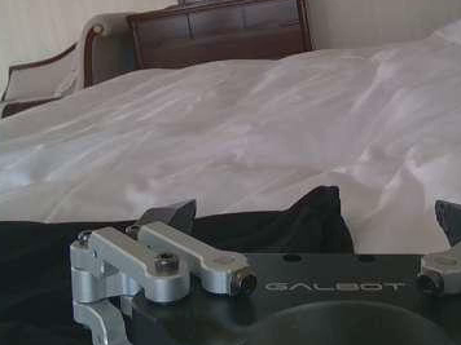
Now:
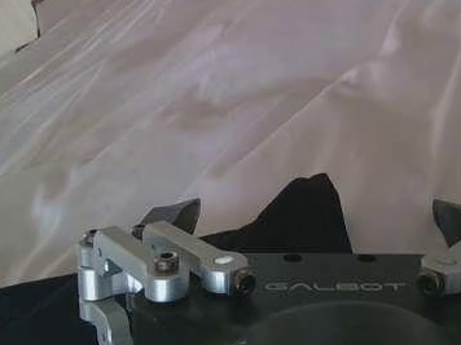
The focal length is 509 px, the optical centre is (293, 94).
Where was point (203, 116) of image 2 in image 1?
[243, 171]
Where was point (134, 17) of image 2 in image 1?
[159, 105]
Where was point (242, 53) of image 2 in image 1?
[267, 143]
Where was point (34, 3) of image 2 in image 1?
[11, 69]
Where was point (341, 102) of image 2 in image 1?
[335, 177]
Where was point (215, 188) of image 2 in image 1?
[260, 201]
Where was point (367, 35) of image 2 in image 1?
[351, 150]
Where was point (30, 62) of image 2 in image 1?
[54, 116]
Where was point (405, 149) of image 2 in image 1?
[371, 199]
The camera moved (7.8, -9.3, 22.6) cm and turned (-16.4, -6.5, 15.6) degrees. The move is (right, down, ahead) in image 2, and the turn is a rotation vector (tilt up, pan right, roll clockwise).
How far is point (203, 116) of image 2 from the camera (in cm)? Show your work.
In image 1: (243, 171)
Lens distortion: small
Corrected for the turn = (243, 171) rotated by (16.4, 6.5, -15.6) degrees = (303, 29)
Disparity in x = 303 - 203 = 100 px
Pixels from centre = 303 - 293 = 10 px
Depth = (focal length * move right - pixels from centre * move ahead) / disparity = (509 * 7.8 - 10 * 22.6) / 100 = (3970.2 - 226) / 100 = 3744.2 / 100 = 37.4 cm
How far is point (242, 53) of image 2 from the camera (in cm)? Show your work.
In image 1: (267, 143)
Lens distortion: small
Corrected for the turn = (267, 143) rotated by (16.4, 6.5, -15.6) degrees = (319, -5)
Disparity in x = 319 - 242 = 77 px
Pixels from centre = 319 - 293 = 26 px
Depth = (focal length * move right - pixels from centre * move ahead) / disparity = (509 * 7.8 - 26 * 22.6) / 77 = (3970.2 - 587.6) / 77 = 3382.6 / 77 = 43.9 cm
